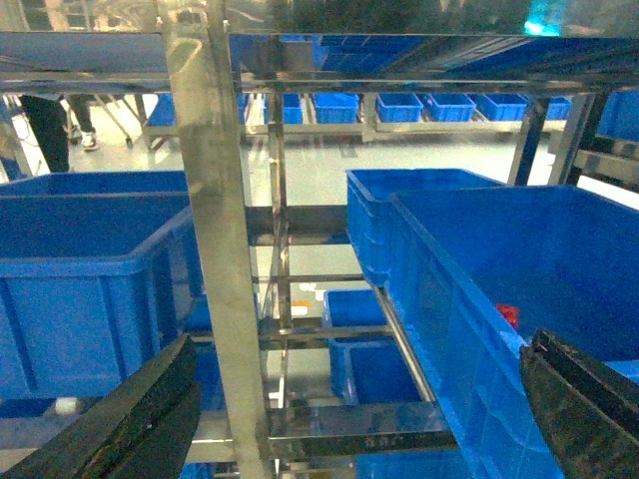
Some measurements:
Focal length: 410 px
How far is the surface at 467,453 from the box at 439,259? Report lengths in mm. 185 millimetres or so.
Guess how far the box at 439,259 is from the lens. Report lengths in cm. That's 42.2 centimetres.
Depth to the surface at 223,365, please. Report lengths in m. Approximately 0.364 metres.
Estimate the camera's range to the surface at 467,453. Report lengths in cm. Close to 36.9 centimetres.
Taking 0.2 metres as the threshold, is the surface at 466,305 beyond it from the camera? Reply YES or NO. YES
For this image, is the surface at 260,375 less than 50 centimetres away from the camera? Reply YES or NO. YES
